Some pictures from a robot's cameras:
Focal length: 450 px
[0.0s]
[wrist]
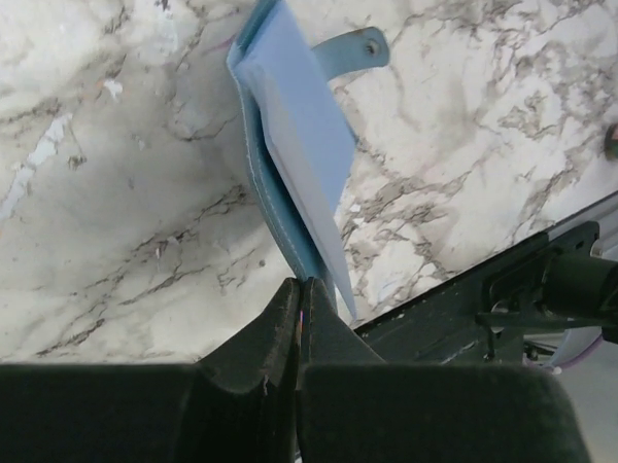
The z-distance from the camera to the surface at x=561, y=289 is 16 inches.
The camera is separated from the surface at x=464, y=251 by 14 inches.
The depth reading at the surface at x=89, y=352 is 9 inches.
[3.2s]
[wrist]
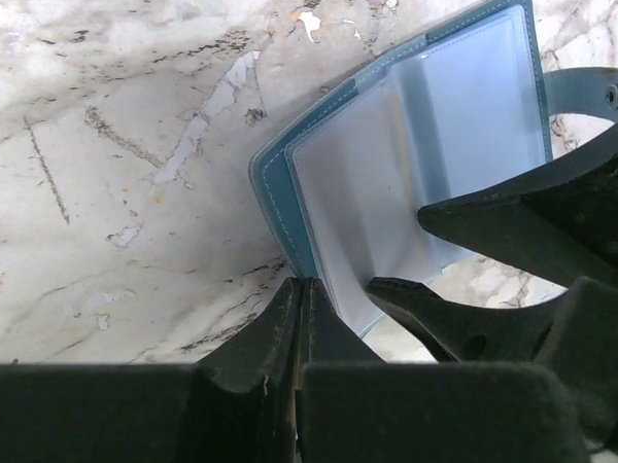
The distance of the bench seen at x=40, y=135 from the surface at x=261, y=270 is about 3 inches.
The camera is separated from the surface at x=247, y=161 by 6 inches.
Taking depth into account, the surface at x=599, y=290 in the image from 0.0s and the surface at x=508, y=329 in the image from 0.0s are 3 inches apart.
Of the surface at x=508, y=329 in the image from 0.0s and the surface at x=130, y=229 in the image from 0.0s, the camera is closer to the surface at x=130, y=229 in the image from 0.0s.
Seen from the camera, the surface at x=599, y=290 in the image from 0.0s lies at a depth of 15 inches.
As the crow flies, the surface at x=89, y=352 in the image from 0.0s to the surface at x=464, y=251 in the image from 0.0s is 11 inches.
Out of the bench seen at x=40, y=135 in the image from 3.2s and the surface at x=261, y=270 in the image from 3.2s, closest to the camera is the bench seen at x=40, y=135 in the image from 3.2s.
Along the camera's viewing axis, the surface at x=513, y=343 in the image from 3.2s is 4 inches out.
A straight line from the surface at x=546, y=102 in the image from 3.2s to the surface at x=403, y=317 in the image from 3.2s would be 5 inches long.
